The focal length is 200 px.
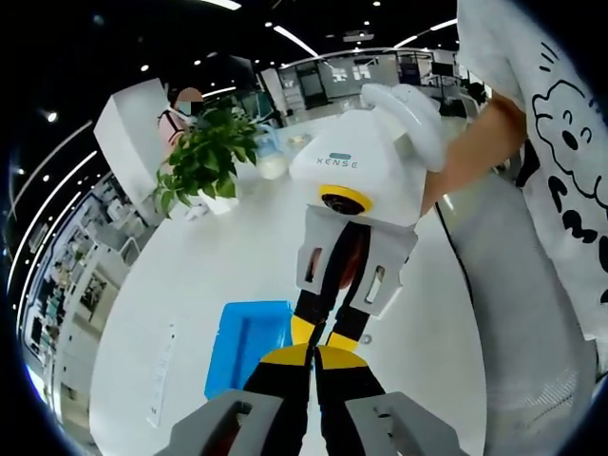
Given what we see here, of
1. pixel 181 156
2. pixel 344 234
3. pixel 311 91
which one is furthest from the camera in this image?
pixel 311 91

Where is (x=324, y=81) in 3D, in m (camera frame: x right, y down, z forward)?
(0.253, -4.182, 3.832)

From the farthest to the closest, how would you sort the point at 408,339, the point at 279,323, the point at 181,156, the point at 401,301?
the point at 181,156 > the point at 279,323 > the point at 401,301 > the point at 408,339

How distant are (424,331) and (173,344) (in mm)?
511

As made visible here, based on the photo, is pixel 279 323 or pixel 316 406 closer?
pixel 316 406

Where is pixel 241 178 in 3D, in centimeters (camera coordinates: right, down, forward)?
(-32.8, -30.6, 82.9)

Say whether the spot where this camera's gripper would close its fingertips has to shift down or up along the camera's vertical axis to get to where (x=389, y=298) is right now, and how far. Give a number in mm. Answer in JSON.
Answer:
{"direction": "up", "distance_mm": 20}

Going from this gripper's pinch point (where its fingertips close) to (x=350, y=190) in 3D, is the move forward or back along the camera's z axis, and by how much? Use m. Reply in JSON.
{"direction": "back", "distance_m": 0.022}

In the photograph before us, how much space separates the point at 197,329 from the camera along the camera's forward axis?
35.7 centimetres

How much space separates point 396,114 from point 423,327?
11.03 inches

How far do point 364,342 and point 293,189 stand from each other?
19.31 inches

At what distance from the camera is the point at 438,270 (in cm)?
30.1

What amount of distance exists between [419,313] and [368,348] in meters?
0.096

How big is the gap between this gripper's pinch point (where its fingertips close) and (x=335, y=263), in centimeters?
6.4

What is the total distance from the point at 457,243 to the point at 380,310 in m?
0.293

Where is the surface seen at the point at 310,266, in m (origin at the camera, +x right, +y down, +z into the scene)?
(-0.003, 0.017, 0.165)

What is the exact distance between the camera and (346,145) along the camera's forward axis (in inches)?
3.52

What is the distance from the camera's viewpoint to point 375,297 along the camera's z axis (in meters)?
0.140

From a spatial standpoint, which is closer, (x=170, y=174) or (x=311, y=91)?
(x=170, y=174)

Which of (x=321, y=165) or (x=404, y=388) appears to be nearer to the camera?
(x=321, y=165)

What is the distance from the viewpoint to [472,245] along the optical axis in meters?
0.289

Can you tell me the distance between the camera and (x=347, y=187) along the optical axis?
0.307ft

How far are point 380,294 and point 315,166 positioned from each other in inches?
3.92

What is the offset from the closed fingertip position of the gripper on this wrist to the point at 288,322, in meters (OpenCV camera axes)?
(-0.043, 0.057, 0.170)

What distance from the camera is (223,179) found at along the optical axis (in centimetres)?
50.7

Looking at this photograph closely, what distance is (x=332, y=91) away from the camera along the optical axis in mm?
4031

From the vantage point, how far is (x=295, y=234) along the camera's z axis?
0.466 meters
